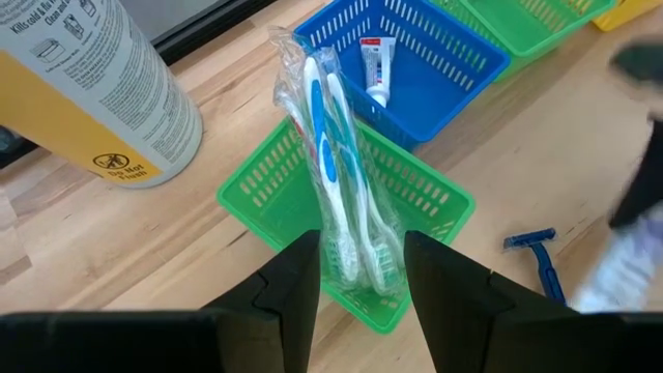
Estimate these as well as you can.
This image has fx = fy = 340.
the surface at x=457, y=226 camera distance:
22.6 centimetres
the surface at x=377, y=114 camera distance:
27.4 centimetres
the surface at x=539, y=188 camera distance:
29.3 centimetres
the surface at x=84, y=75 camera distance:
18.5 centimetres
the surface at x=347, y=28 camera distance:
32.6 centimetres
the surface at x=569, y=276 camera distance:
26.7 centimetres
